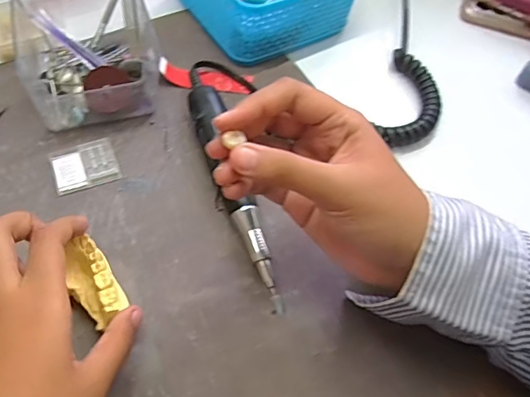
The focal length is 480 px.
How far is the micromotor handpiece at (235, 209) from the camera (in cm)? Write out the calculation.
Edge pixels: (197, 64), (276, 313)
Physical size: about 18.3 cm
Apparent size = sqrt((276 - 197)^2 + (313 - 64)^2) = 261 px
Distance from the camera = focal length * physical size / apparent size = 480 * 18.3 / 261 = 33.7 cm
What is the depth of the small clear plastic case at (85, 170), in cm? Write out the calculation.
Edge pixels: (53, 177), (117, 158)
Physical size: about 4.7 cm
Apparent size = sqrt((117 - 53)^2 + (177 - 158)^2) = 67 px
Distance from the camera = focal length * physical size / apparent size = 480 * 4.7 / 67 = 33.7 cm
